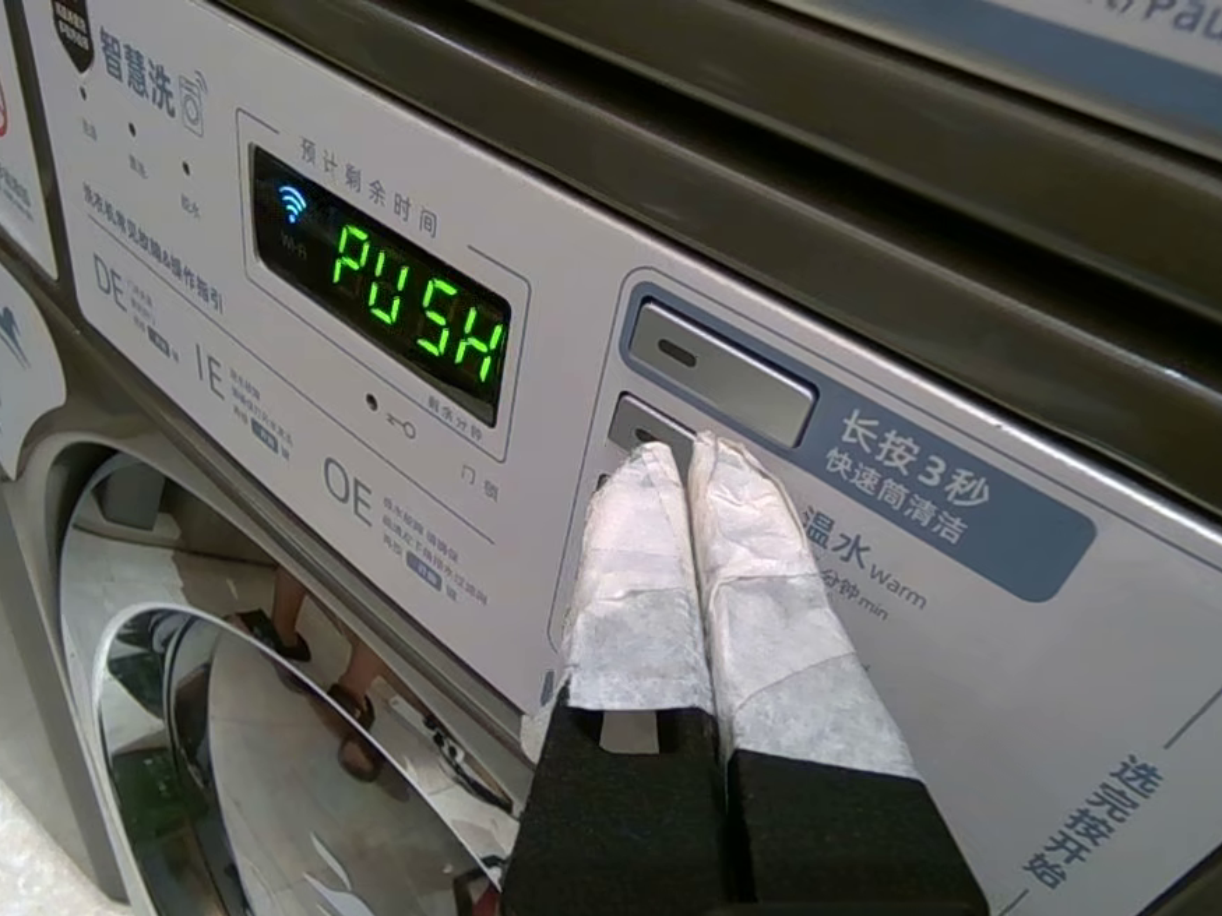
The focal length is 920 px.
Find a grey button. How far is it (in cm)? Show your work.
Pixel: (739, 381)
Edge pixels: (634, 329), (806, 421)
Apparent size = √((806 - 634)² + (421 - 329)²) = 195 px
True size ≈ 2.7 cm
Depth = focal length · true size / apparent size = 920 · 2.7 / 195 = 12.7 cm
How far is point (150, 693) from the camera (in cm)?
55.3
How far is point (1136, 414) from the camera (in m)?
0.100
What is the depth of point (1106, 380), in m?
0.101
